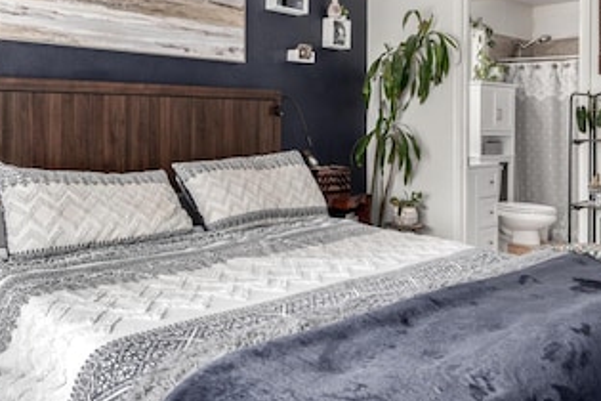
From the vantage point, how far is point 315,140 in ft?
13.8

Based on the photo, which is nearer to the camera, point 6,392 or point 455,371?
point 455,371

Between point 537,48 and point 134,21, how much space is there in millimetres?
4499

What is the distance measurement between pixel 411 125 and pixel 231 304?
2.99 m

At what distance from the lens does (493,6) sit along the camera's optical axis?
548cm

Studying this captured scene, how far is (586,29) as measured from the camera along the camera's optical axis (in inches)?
144

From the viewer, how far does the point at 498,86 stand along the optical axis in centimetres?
516

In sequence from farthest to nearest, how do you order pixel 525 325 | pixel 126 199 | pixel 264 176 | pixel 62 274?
pixel 264 176 → pixel 126 199 → pixel 62 274 → pixel 525 325

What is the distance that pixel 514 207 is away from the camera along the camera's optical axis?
17.6 feet

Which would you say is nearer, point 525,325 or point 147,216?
point 525,325

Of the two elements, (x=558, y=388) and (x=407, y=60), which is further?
(x=407, y=60)

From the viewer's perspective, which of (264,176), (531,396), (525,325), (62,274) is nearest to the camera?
(531,396)

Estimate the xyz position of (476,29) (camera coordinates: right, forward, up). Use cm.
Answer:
(149, 510, 149)

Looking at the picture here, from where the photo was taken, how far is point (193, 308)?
1.69 meters

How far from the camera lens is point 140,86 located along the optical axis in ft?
9.82

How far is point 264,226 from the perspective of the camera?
114 inches

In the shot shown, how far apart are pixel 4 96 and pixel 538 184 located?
5.01 meters

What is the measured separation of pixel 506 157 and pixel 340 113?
180 cm

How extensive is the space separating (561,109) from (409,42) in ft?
7.35

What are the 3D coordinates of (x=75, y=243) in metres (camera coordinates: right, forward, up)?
(-0.88, 2.20, -0.17)

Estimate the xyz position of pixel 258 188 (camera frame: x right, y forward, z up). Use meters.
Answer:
(-0.23, 2.97, 0.07)

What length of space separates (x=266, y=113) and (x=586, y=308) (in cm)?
239

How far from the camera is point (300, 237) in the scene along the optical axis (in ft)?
8.94
